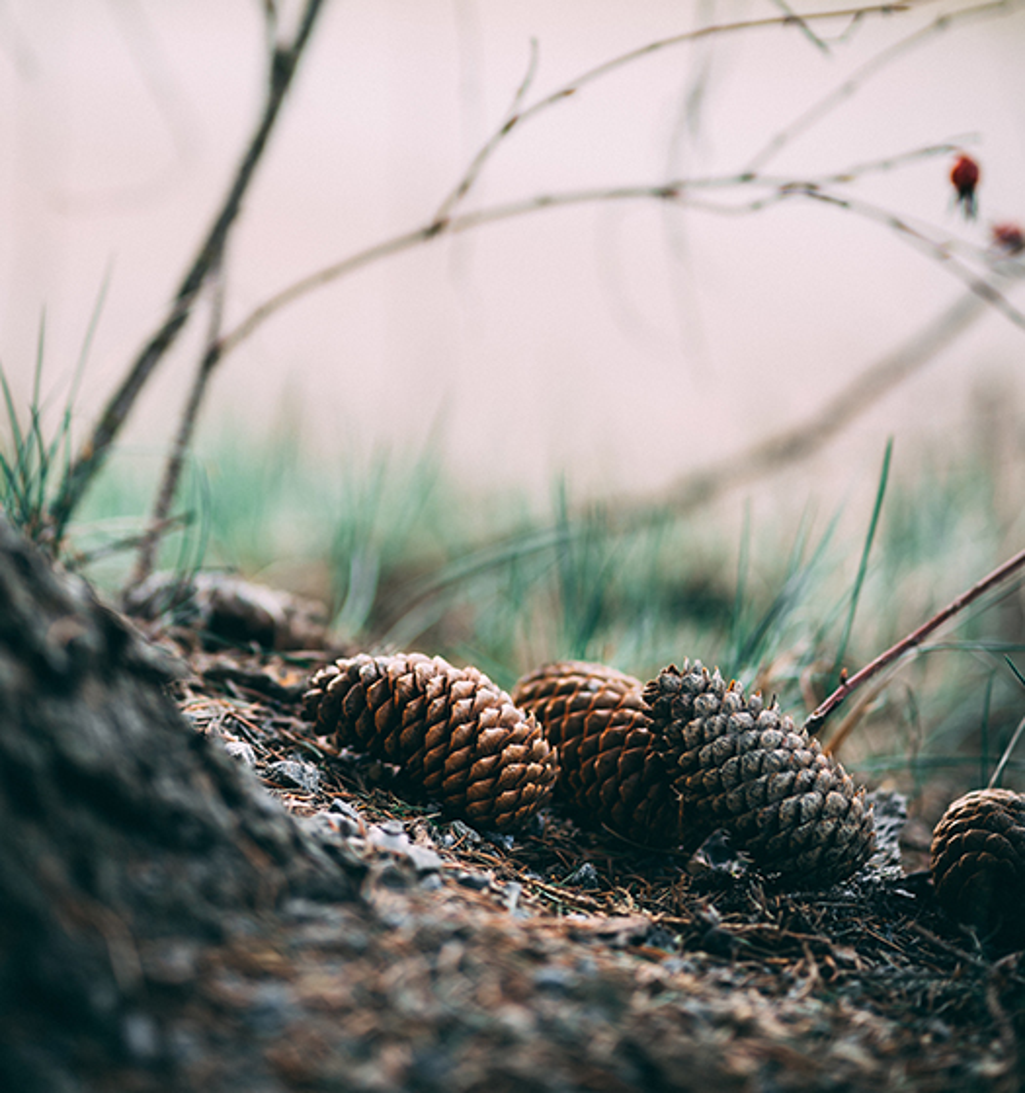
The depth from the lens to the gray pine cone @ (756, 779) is 12 in.
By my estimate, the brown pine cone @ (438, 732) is 13 in from the camera.
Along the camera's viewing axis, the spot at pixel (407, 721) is 13 in out.
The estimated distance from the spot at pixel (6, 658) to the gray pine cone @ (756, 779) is 8 in.
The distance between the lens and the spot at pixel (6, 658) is 8 in.
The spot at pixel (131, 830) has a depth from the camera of 8 in.
